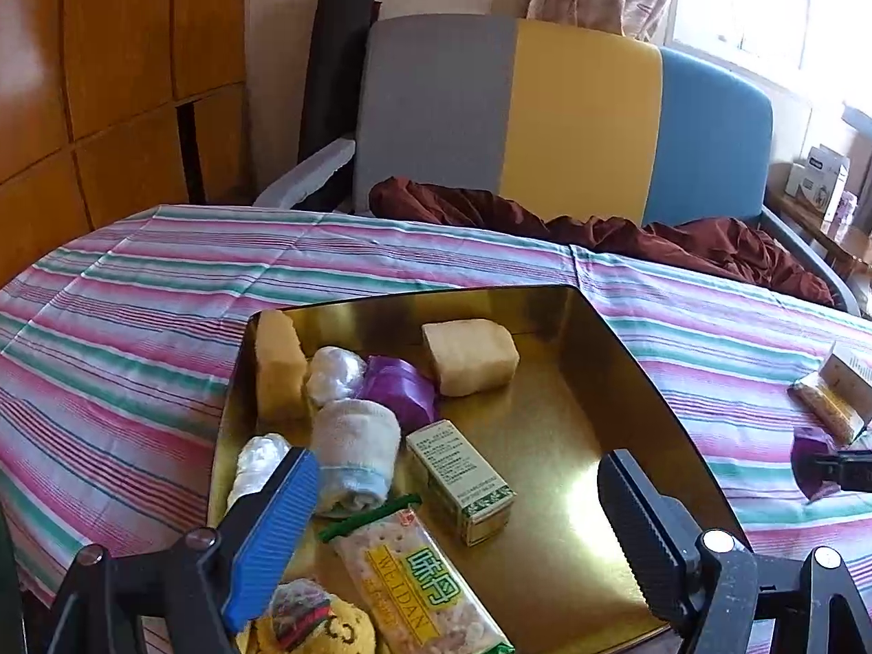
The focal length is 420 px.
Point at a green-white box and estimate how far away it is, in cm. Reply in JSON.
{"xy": [460, 478], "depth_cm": 22.6}
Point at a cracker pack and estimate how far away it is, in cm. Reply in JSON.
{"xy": [419, 591], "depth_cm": 17.9}
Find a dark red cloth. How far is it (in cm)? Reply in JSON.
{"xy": [597, 230], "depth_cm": 56.3}
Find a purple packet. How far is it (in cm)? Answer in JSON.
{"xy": [395, 392], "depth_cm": 27.7}
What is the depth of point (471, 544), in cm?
22.3
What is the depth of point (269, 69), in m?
1.115
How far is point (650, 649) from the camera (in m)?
0.171
